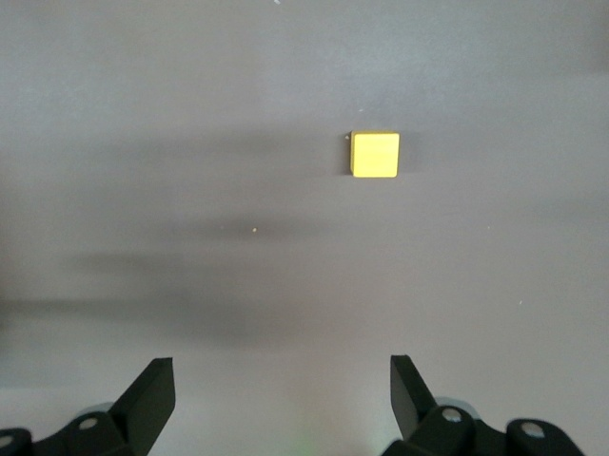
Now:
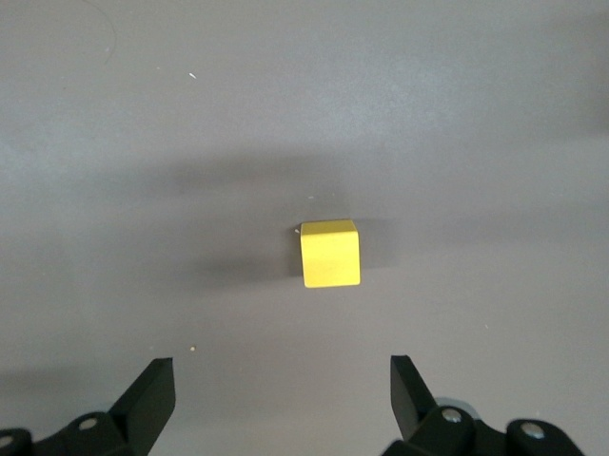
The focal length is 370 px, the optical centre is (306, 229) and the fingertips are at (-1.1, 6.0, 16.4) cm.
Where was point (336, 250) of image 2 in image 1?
[380, 148]
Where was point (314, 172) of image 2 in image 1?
[366, 89]
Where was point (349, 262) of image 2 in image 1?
[389, 159]
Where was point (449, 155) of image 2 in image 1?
[474, 82]
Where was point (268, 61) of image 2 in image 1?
out of view
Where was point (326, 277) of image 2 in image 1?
[370, 170]
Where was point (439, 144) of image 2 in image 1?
[466, 73]
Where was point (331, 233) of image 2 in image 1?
[378, 134]
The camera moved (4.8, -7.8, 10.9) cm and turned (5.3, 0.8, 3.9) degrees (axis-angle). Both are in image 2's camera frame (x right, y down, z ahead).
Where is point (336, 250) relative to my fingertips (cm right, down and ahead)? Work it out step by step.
Match in image 1: (380, 148)
Lens distortion: small
Corrected for the turn = (380, 148) rotated by (-5.3, -0.8, -3.9) degrees = (369, 179)
Shift in y = 179 - 250 = -71 px
Pixels from centre = 179 - 229 = -50 px
Depth = (focal length * move down - pixels from centre * move ahead) / shift = (370 * (-7.8) - (-50) * 10.9) / (-71) = (-2886 - (-545)) / (-71) = -2341 / (-71) = 33.0 cm
Right of the camera = (x - centre x) * depth / focal length = (336 - 306) * 33.0 / 370 = 2.7 cm
Down from the camera = (y - centre y) * depth / focal length = (250 - 229) * 33.0 / 370 = 1.9 cm
From the fingertips = (right, down, depth) - fingertips = (2.7, 1.9, 33.0) - (-1.1, 6.0, 16.4) = (3.8, -4.1, 16.6) cm
Between the fingers? no
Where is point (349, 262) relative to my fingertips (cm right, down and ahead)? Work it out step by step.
Match in image 1: (389, 159)
Lens distortion: small
Corrected for the turn = (389, 159) rotated by (-5.3, -0.8, -3.9) degrees = (379, 189)
Shift in y = 189 - 262 = -73 px
Pixels from centre = 189 - 229 = -40 px
Depth = (focal length * move down - pixels from centre * move ahead) / shift = (370 * (-7.8) - (-40) * 10.9) / (-73) = (-2886 - (-436)) / (-73) = -2450 / (-73) = 33.6 cm
Right of the camera = (x - centre x) * depth / focal length = (349 - 306) * 33.6 / 370 = 3.9 cm
Down from the camera = (y - centre y) * depth / focal length = (262 - 229) * 33.6 / 370 = 3.0 cm
From the fingertips = (right, down, depth) - fingertips = (3.9, 3.0, 33.6) - (-1.1, 6.0, 16.4) = (5.0, -3.0, 17.2) cm
Between the fingers? no
